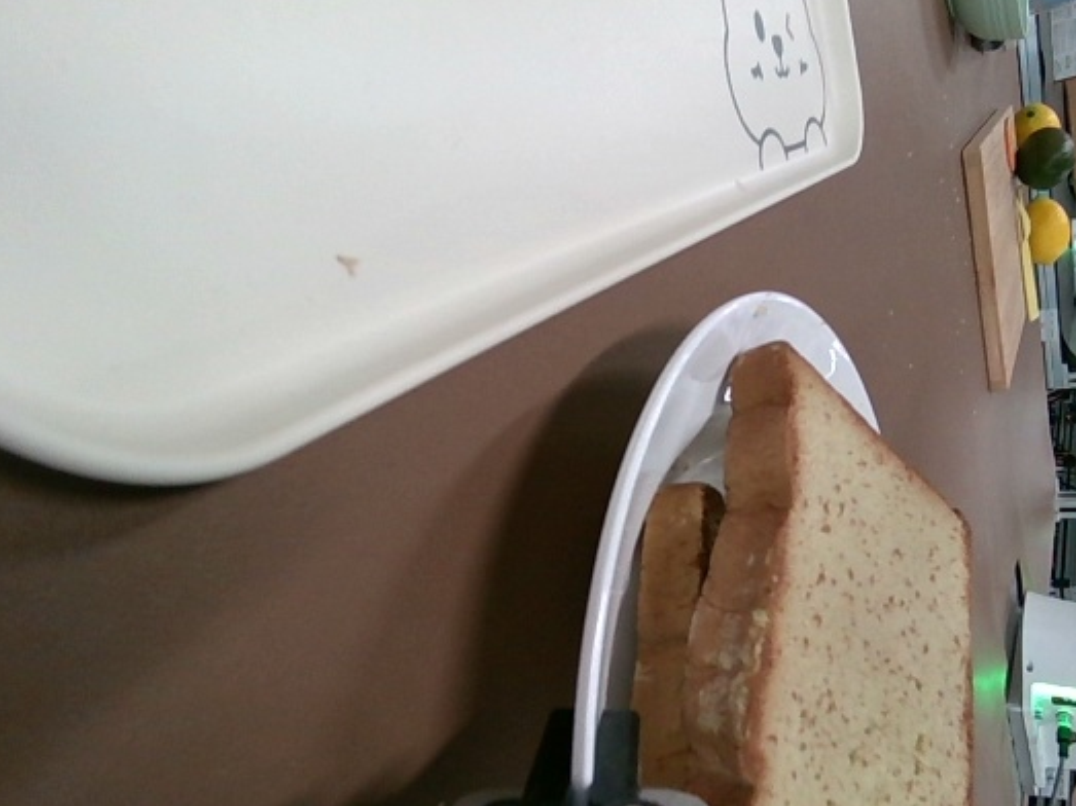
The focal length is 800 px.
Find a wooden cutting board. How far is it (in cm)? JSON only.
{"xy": [996, 198], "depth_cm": 78.9}
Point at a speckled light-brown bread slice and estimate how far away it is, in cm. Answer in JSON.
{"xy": [828, 673], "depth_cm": 17.7}
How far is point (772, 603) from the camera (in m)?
0.168
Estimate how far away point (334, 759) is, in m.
0.128
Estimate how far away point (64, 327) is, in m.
0.096
